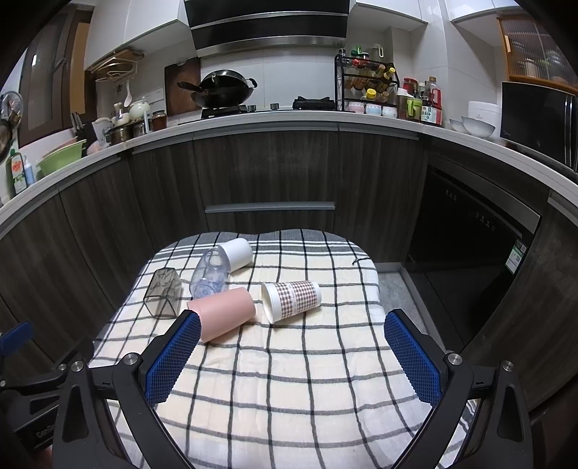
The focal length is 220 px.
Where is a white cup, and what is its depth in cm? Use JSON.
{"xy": [237, 251], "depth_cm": 46.6}
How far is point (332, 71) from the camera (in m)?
1.006
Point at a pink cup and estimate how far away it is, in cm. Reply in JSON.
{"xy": [223, 311], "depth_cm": 32.6}
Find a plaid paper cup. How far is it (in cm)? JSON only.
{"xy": [284, 300], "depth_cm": 34.6}
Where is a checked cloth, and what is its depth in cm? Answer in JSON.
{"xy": [314, 388], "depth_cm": 26.8}
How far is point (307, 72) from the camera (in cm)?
102.0
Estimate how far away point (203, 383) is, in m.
0.267
